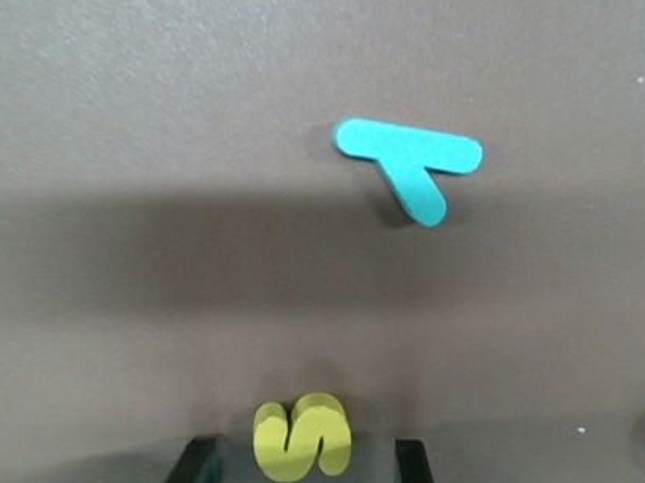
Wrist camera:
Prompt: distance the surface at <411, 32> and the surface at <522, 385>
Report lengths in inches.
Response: 3.8

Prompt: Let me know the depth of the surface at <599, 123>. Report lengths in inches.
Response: 6.0

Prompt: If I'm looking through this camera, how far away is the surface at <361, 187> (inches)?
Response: 5.8

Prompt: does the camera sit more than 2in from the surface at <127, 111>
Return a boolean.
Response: True

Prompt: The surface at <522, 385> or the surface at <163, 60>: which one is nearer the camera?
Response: surface at <163, 60>

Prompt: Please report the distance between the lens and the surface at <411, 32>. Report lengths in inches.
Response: 5.6

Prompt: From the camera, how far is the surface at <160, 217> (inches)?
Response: 5.6

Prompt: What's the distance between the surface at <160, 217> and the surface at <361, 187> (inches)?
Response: 1.9

